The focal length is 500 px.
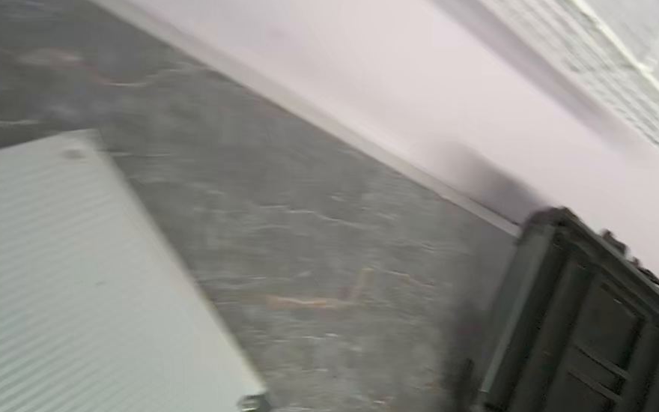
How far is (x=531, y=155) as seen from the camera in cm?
59.0

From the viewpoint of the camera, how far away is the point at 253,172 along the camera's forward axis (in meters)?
0.490

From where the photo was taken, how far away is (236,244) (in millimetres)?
449

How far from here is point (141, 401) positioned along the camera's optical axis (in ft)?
0.996

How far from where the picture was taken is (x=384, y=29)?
501 mm

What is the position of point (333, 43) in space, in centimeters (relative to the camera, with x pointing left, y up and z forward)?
(-1.0, 14.9, 52.2)

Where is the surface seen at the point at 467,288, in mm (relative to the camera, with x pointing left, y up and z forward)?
(-164, -91, 567)

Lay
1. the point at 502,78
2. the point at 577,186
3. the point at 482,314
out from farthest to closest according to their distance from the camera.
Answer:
1. the point at 577,186
2. the point at 482,314
3. the point at 502,78

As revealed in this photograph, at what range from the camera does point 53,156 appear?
34.5 centimetres

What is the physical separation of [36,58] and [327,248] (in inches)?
10.14

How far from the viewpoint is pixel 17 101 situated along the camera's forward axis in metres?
0.417

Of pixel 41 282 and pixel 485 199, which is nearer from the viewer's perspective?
pixel 41 282

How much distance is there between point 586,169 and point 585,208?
7.5 centimetres

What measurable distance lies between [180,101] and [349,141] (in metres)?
0.171

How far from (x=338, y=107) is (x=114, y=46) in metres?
0.209

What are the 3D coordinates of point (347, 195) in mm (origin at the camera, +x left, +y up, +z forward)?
(-24, 10, 535)

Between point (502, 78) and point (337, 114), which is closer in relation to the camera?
point (502, 78)

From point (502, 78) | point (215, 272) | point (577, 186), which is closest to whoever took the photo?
point (215, 272)

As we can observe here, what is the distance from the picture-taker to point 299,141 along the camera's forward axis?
0.534 metres

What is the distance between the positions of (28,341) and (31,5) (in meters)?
0.273

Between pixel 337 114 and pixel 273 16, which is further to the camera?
pixel 337 114

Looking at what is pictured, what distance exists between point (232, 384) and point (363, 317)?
17.3 centimetres

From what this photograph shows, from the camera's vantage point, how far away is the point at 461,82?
0.531 metres
